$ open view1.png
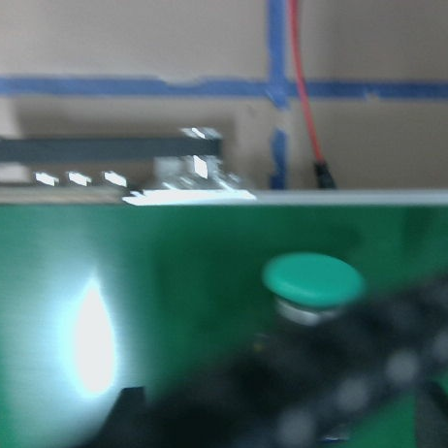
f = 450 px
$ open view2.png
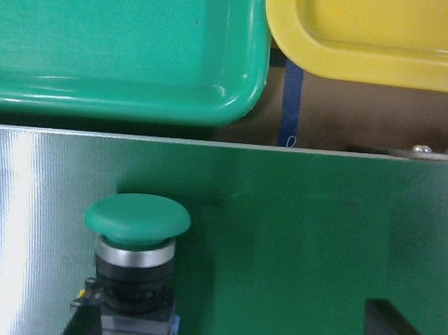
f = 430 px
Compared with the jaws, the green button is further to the left in the image.
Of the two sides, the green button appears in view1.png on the right.
